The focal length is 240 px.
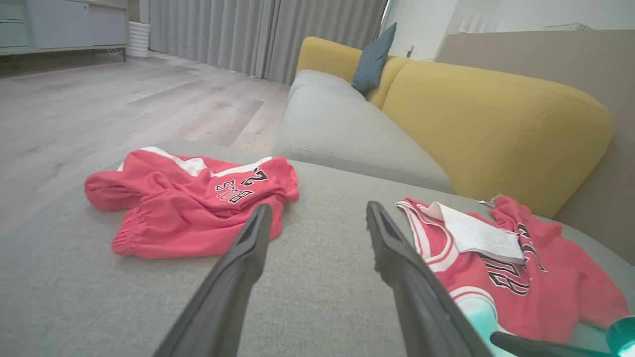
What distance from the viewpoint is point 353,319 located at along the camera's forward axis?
0.224m

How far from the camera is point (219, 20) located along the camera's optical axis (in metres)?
3.108

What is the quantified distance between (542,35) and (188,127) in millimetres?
1756

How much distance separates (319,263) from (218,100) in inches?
81.34

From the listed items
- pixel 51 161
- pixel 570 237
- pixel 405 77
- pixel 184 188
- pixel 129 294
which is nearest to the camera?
pixel 129 294

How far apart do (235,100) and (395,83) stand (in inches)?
53.03

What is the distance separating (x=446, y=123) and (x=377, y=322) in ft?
2.981

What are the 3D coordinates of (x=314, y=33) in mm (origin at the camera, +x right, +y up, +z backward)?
(-54, 2123, -3253)

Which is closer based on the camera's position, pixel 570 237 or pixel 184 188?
pixel 184 188

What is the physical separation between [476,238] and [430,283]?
0.317 m

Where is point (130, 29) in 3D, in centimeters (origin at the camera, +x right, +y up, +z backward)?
(-196.2, 167.4, -242.2)

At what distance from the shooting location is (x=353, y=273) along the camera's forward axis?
10.43 inches

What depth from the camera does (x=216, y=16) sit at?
308.7cm

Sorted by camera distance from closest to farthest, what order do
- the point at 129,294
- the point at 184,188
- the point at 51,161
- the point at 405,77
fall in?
the point at 129,294
the point at 184,188
the point at 51,161
the point at 405,77

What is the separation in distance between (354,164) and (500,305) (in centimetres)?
48.1

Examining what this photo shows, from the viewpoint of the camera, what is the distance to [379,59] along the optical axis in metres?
1.736

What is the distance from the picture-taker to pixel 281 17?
3.139 meters

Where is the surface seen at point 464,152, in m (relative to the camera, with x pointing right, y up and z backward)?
(0.483, 0.121, -0.793)

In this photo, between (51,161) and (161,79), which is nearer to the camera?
(51,161)

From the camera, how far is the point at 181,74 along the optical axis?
245.5 centimetres

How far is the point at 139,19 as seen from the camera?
2.613 meters

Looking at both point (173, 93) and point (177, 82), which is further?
point (177, 82)

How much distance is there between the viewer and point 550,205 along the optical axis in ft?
2.347
